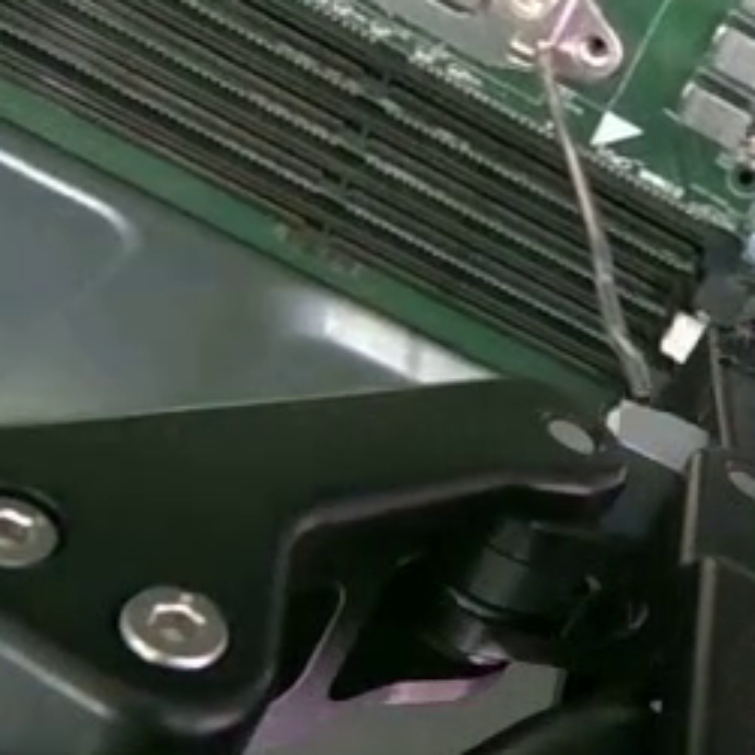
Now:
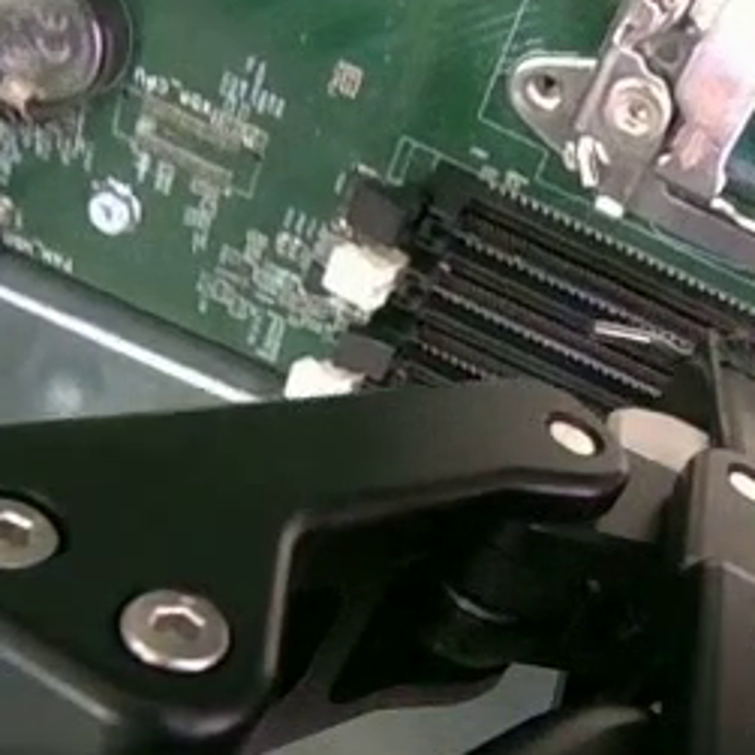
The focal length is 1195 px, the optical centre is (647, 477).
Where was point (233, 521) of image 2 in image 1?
on the gripper
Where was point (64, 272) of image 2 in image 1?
out of view
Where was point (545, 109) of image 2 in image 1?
out of view
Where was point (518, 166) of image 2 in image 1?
out of view
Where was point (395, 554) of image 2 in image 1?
on the gripper
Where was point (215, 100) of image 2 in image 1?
out of view
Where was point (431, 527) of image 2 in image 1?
on the gripper
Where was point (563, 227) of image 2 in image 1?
out of view
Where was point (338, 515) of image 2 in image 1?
on the gripper
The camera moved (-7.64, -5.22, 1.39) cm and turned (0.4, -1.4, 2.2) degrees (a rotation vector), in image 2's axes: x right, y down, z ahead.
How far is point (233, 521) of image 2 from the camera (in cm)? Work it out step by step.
Match in image 1: it moves with the camera, so can't triangulate
Estimated depth ≈ 8.3 cm
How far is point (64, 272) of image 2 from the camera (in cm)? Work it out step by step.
Match in image 1: out of view, so can't triangulate
Estimated depth ≈ 18.8 cm
